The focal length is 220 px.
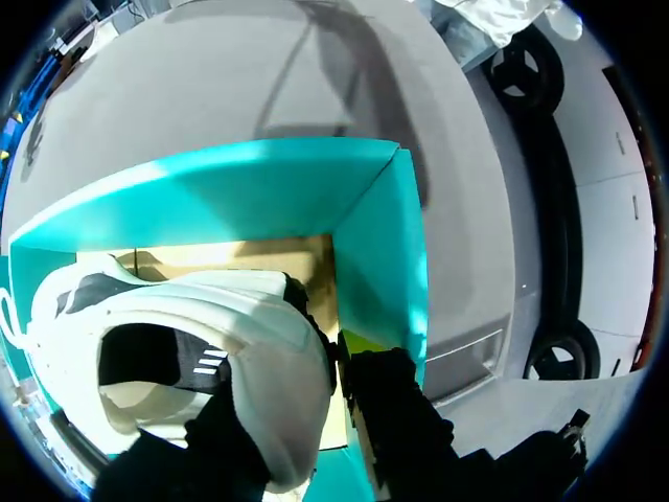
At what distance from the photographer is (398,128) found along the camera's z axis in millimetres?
226

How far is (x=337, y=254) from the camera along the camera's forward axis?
18.5cm

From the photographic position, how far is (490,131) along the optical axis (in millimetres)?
254

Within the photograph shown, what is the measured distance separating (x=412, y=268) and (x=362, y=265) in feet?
0.166

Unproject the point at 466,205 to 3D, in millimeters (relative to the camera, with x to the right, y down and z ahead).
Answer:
(179, -55, 236)

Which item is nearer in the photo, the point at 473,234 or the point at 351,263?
the point at 351,263

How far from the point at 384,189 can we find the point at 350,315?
0.335 feet

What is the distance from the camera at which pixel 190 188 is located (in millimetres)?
73

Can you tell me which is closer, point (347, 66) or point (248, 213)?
point (248, 213)

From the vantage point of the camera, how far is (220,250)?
0.187 metres

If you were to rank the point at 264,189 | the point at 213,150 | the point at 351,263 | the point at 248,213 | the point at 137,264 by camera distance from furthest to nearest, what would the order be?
1. the point at 137,264
2. the point at 351,263
3. the point at 248,213
4. the point at 264,189
5. the point at 213,150

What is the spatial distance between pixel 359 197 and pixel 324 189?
22 millimetres

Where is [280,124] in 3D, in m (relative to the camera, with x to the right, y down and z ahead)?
(-0.048, -0.133, 0.208)

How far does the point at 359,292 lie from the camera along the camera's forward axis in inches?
5.12

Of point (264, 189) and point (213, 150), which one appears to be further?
point (264, 189)

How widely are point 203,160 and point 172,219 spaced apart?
2.57 inches

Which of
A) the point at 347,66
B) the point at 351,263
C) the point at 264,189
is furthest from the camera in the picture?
the point at 347,66

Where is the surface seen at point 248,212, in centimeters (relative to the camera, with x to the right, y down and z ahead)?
(-4.2, -2.0, 11.5)

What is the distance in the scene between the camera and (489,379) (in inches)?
9.29

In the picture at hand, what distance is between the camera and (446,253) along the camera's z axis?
0.750 feet

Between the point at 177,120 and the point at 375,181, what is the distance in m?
0.260

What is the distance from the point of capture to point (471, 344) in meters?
0.232

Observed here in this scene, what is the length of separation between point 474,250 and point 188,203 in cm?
29.3
